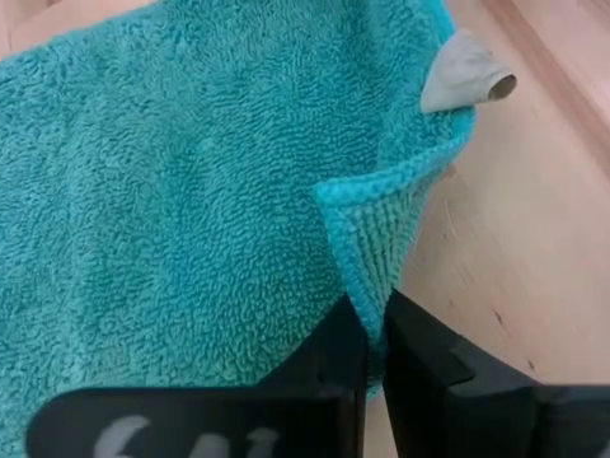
the spot at pixel <66, 239> depth beyond the spot at pixel <379, 280>:
5.1 cm.
distance from camera to the spot at pixel <201, 144>:
14.3 cm.
depth to the spot at pixel <15, 355>:
13.9 cm.
the spot at pixel <268, 275> camera distance:
12.4 cm.
the spot at pixel <563, 113>/the spot at pixel <71, 98> farther from lens:
The spot at pixel <71, 98>.
measured distance the spot at pixel <563, 113> to the spot at pixel <66, 239>:
16.6 cm.
